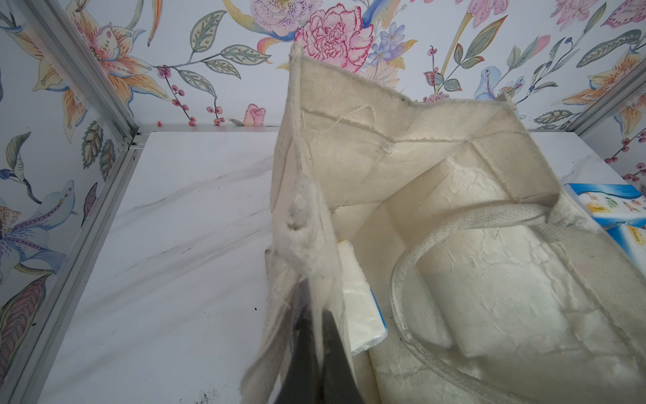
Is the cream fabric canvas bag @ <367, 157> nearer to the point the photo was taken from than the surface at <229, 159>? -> yes
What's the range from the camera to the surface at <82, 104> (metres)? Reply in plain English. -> The surface at <82, 104> sits about 0.412 m away.
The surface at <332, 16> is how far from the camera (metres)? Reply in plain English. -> It's roughly 0.407 m from the lens.
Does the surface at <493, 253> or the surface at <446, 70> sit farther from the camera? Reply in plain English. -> The surface at <446, 70> is further.
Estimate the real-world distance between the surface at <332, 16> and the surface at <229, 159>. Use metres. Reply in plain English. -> Around 0.317 m.
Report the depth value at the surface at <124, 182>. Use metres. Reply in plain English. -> Approximately 0.429 m.
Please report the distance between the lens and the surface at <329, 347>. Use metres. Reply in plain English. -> Approximately 0.073 m.
